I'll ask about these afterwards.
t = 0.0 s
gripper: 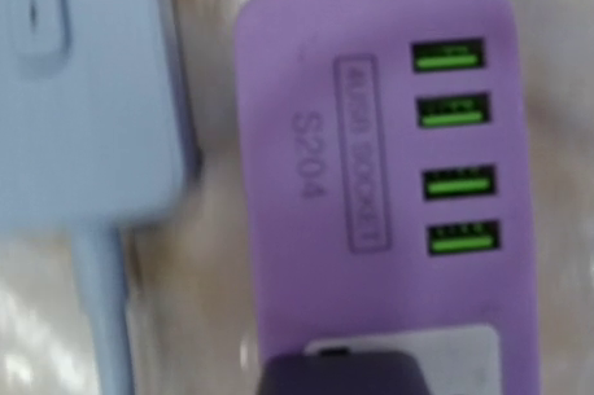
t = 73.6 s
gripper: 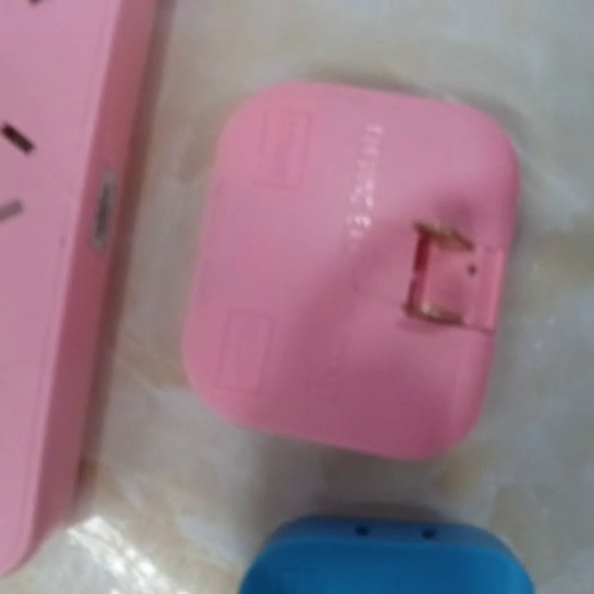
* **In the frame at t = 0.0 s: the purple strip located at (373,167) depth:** 0.11 m
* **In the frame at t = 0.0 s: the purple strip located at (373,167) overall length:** 0.03 m
